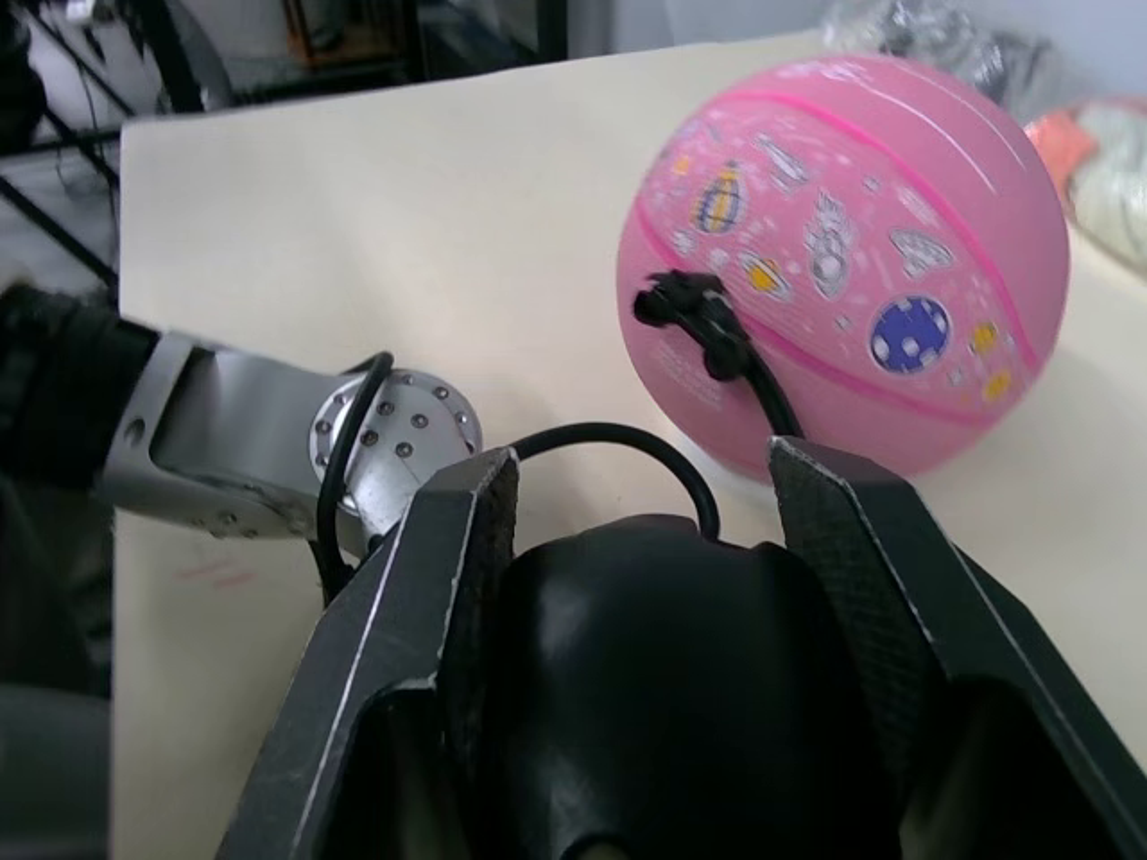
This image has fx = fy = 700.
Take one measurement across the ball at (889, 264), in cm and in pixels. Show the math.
Real size ≈ 15.9 cm
Endpoints: (616, 271), (1066, 260)
Apparent size = sqrt((1066 - 616)^2 + (271 - 260)^2) = 450 px
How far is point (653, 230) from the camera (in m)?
0.26
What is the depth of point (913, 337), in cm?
22.1
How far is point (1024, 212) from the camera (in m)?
0.23
